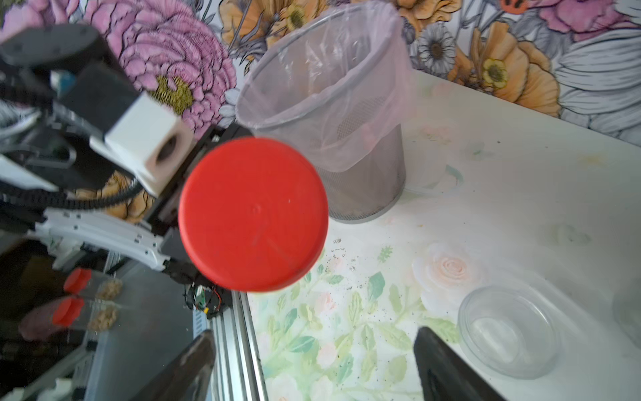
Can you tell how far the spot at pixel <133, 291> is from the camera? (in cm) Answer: The depth is 73.0 cm.
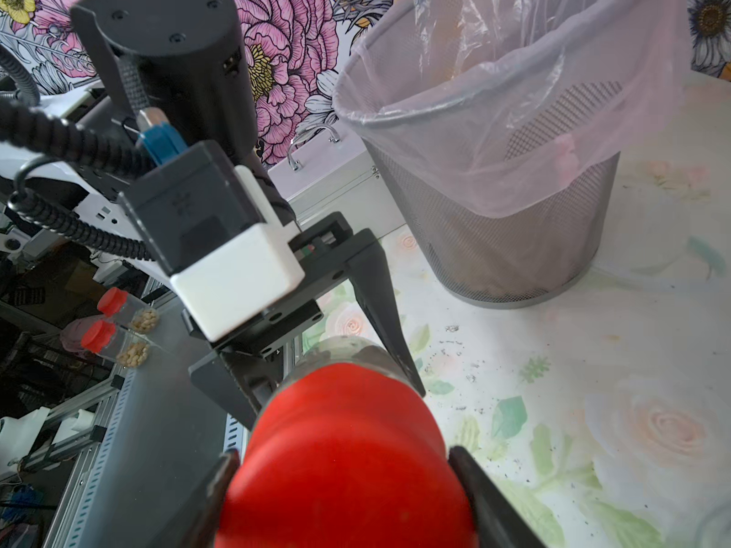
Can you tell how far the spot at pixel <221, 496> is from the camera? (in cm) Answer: The depth is 6.3 cm.
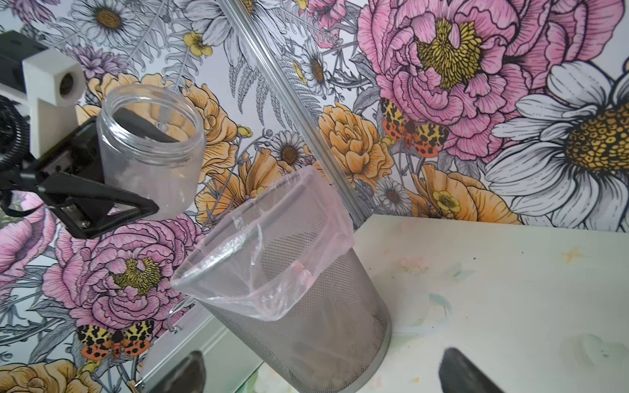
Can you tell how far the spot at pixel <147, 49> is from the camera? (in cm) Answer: The depth is 66.8 cm.
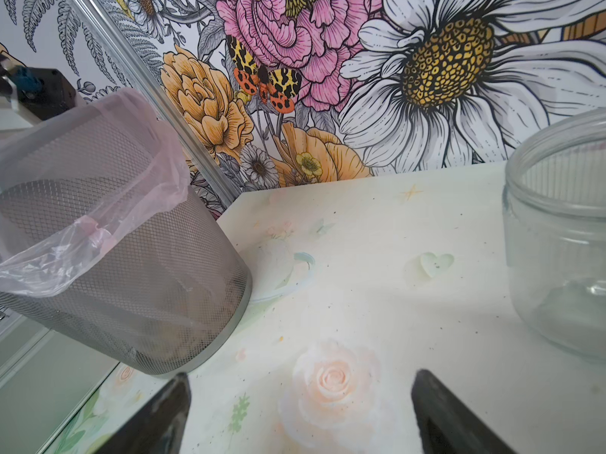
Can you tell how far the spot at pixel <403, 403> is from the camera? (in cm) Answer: The depth is 20.2 cm.
